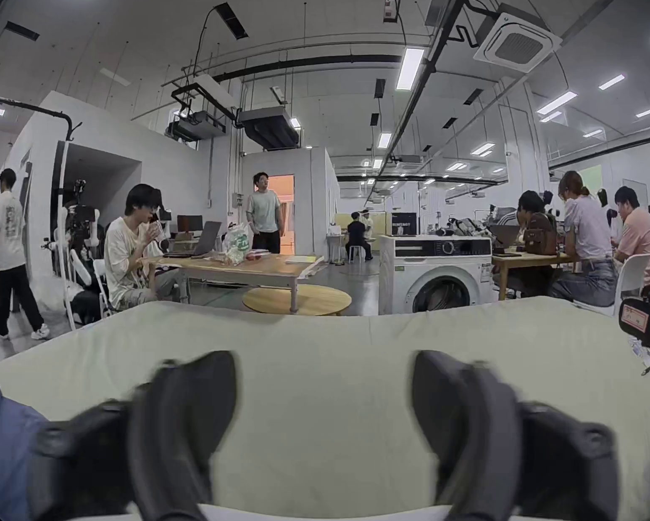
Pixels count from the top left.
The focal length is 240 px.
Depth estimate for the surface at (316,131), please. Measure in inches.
Maybe 286.8in.
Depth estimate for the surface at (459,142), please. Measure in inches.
Maybe 275.0in.
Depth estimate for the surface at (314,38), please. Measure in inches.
Maybe 122.3in.
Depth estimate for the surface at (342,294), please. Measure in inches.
Maybe 71.6in.
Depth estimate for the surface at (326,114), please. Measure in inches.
Maybe 265.0in.
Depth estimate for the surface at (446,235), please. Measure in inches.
Maybe 61.1in.
